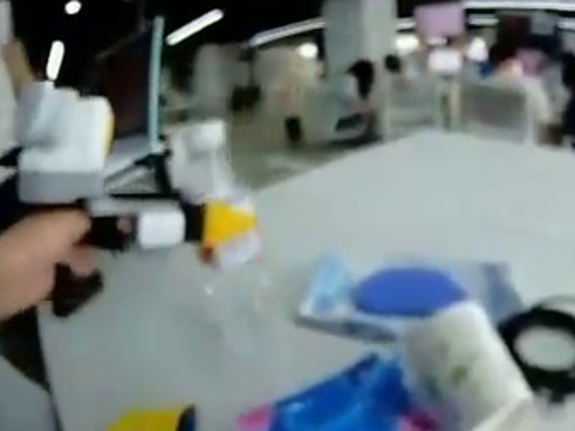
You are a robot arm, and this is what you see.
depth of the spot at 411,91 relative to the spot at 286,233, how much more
about 213.4 centimeters

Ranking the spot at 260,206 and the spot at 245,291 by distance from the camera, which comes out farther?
the spot at 260,206

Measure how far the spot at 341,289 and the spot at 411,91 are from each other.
about 271.0 centimeters

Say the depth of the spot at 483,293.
about 31.3 centimeters

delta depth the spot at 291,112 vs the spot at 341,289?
about 443.8 centimeters

